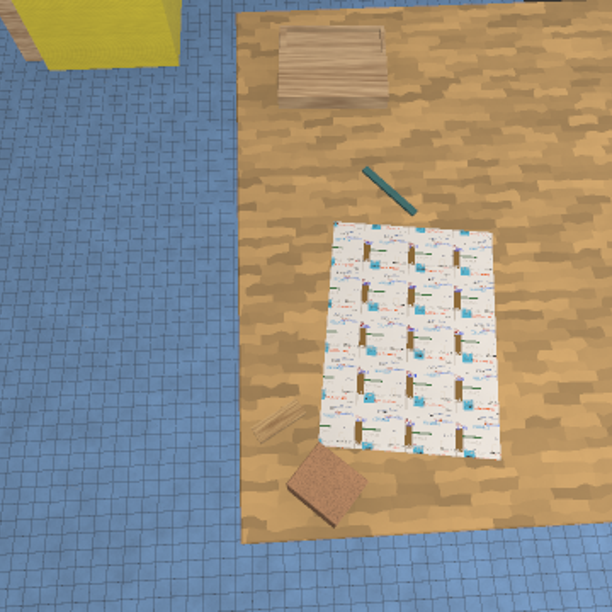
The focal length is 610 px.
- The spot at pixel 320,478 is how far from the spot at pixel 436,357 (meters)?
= 0.219
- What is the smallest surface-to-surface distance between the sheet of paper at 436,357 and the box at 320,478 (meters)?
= 0.007
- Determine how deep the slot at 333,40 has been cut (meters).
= 0.008
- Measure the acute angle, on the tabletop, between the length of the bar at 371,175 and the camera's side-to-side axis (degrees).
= 48
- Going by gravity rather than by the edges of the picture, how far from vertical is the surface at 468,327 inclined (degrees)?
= 90
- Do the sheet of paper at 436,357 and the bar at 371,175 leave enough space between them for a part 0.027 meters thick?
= No
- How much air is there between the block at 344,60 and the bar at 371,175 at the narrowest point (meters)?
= 0.102
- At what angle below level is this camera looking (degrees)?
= 68
